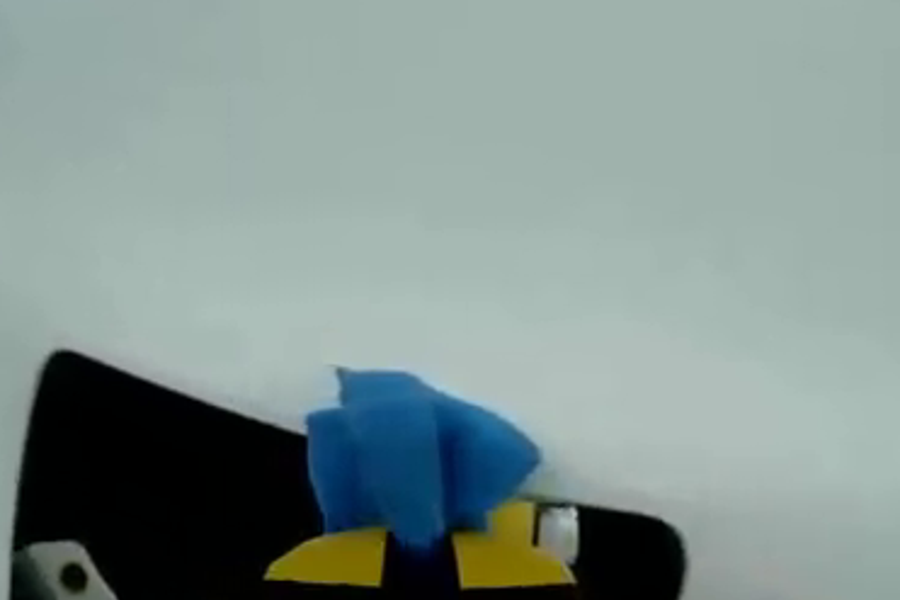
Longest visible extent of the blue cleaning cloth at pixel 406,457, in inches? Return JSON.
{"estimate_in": 2.1}

